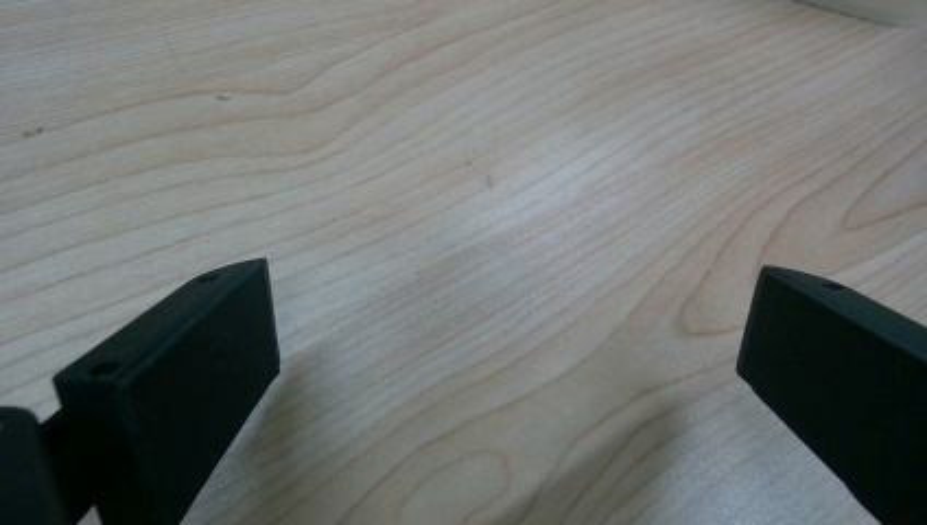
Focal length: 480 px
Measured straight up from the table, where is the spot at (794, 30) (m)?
0.000
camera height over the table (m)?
0.103
